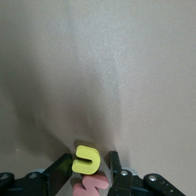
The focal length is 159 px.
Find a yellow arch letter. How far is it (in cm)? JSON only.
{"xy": [86, 159], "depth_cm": 15.0}
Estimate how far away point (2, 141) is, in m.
0.143
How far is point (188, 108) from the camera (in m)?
0.157
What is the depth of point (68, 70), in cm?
14.2
